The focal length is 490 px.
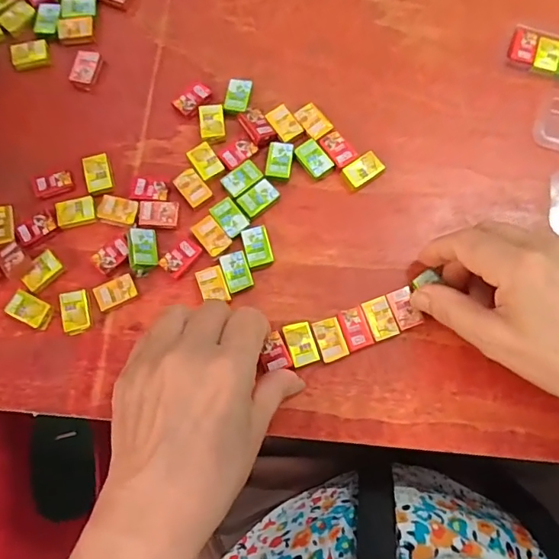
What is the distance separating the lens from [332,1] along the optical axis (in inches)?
14.56

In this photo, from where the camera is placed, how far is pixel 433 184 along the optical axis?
336mm

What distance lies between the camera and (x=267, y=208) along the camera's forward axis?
329 mm

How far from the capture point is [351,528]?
0.321 meters

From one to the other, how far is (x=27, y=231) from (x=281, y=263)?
0.169m

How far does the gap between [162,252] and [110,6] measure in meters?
0.196

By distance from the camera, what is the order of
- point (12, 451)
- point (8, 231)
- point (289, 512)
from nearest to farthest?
point (8, 231)
point (289, 512)
point (12, 451)

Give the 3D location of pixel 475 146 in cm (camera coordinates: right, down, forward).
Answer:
(13.6, -9.3, 34.0)

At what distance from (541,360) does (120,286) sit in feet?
0.804

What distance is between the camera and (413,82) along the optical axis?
353 mm

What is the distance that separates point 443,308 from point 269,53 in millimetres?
223

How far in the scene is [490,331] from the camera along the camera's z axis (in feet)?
0.840

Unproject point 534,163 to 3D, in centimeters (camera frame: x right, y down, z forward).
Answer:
(17.3, -7.9, 33.3)

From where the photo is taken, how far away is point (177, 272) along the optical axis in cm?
31.4

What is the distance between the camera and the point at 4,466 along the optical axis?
2.034ft

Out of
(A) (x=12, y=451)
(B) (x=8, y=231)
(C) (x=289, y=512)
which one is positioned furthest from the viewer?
(A) (x=12, y=451)

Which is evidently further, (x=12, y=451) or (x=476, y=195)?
(x=12, y=451)

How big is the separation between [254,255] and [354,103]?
0.134 metres

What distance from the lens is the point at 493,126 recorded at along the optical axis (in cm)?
34.2

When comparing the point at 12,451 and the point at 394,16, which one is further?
the point at 12,451

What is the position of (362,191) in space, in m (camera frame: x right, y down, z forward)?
(0.057, -0.060, 0.333)

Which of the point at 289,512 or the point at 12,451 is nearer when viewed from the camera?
the point at 289,512

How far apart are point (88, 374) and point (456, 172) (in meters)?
0.278
